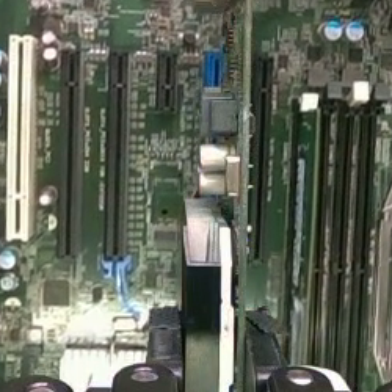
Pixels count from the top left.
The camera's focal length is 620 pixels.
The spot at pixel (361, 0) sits 10.5 in from the camera.
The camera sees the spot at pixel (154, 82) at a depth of 10.5 in.
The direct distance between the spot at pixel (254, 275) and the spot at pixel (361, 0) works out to 5.1 in.
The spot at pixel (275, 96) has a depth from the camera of 10.7 in.
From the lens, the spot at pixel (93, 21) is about 10.3 in away.
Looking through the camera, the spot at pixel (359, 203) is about 11.0 in away.
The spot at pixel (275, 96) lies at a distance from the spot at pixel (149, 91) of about 2.2 in.
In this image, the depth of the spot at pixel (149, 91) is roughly 10.5 in.
